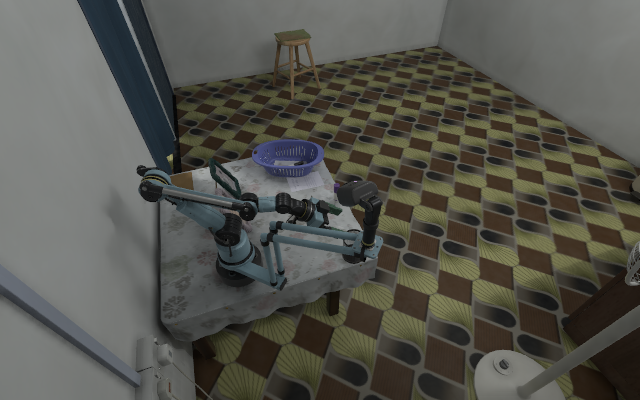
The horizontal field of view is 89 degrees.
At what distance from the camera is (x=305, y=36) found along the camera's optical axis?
8.812ft

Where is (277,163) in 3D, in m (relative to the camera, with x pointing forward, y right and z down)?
(1.565, -0.205, -0.176)

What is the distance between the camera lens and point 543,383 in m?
1.08

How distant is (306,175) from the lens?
150.6 centimetres

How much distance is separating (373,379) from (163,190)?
1056mm

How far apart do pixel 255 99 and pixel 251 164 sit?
1514mm

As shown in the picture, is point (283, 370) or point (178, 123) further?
point (178, 123)

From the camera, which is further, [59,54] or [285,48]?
[285,48]

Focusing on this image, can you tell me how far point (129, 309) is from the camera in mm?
860

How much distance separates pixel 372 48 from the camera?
346.8 cm

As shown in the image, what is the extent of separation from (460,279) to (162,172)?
4.588 feet

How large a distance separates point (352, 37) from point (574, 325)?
3.02 m

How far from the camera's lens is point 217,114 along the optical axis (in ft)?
8.89

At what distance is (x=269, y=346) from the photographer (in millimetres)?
1372

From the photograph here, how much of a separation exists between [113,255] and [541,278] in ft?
5.89

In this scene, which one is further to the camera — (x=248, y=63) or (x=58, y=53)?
(x=248, y=63)

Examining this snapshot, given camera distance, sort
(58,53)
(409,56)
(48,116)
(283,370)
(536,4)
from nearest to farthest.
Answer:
(48,116), (58,53), (283,370), (536,4), (409,56)

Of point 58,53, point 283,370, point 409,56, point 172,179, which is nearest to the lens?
point 58,53

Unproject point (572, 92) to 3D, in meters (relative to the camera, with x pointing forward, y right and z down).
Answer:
(2.436, 1.897, -0.808)

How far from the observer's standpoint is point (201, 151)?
2.35 meters

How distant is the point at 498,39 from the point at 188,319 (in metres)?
3.33

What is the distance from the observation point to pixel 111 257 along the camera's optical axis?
0.83m

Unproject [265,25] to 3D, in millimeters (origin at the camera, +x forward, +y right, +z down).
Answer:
(2964, -498, -1595)
